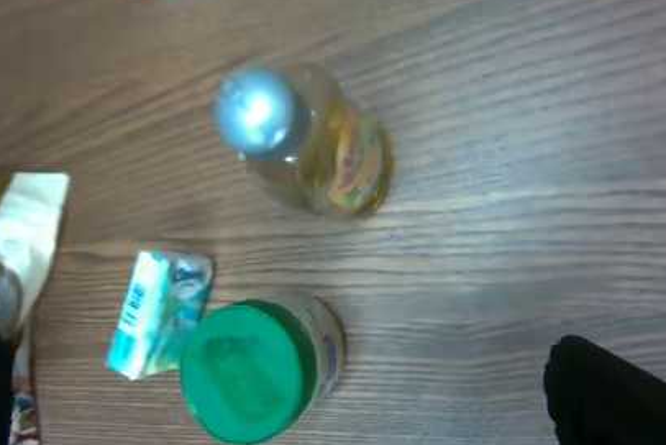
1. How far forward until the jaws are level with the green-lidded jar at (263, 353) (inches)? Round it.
5 in
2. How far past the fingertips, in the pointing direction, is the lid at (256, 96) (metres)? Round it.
0.11 m
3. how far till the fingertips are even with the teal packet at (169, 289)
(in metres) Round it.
0.19 m
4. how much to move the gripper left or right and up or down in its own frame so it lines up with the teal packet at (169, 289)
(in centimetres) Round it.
left: 8 cm, down: 13 cm
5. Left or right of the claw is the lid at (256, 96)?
left
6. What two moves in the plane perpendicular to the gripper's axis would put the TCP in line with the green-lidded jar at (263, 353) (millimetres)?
left: 16 mm, down: 117 mm
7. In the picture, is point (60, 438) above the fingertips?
no
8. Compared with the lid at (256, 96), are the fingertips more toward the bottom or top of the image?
bottom
